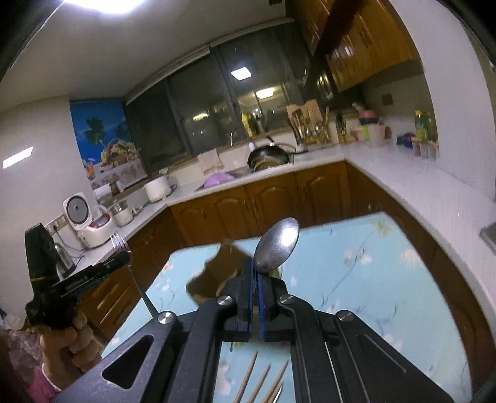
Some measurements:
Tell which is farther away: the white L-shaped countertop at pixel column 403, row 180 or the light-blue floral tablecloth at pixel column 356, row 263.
the white L-shaped countertop
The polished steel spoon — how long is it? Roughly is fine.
roughly 4 centimeters
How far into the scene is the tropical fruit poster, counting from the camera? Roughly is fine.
roughly 143 centimeters
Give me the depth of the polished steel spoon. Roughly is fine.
roughly 10 centimeters
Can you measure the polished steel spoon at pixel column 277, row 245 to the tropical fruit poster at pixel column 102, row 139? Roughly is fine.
roughly 219 centimeters
